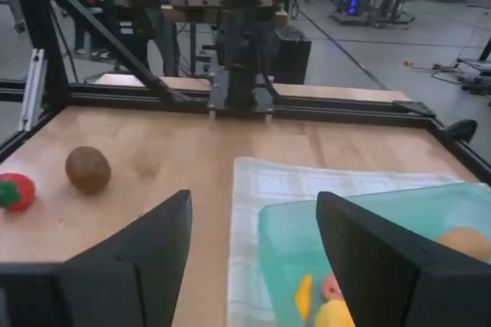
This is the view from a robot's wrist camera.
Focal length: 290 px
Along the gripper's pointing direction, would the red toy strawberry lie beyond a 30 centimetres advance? Nope
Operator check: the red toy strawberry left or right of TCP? left
